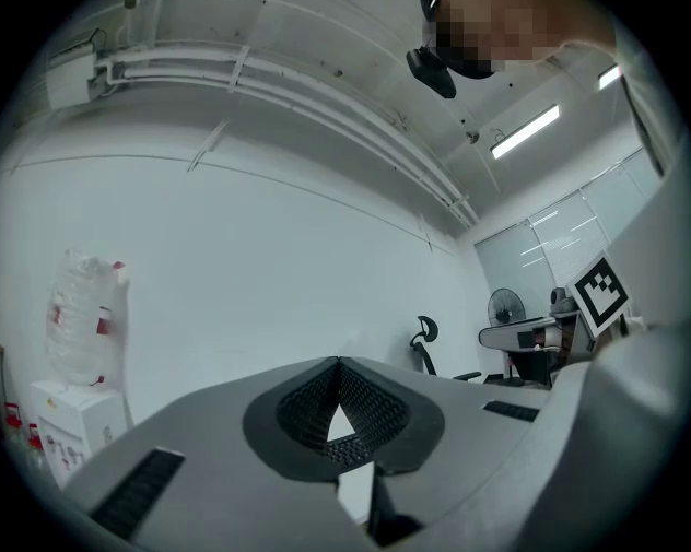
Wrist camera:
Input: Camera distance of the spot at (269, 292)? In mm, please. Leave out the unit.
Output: 782
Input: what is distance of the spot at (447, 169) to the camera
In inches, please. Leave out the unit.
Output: 83.5
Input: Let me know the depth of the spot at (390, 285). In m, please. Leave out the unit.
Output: 1.315
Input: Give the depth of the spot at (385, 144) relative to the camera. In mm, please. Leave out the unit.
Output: 1358
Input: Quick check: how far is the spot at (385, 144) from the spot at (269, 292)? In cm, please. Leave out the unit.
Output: 169.7
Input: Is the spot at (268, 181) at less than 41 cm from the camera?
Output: no
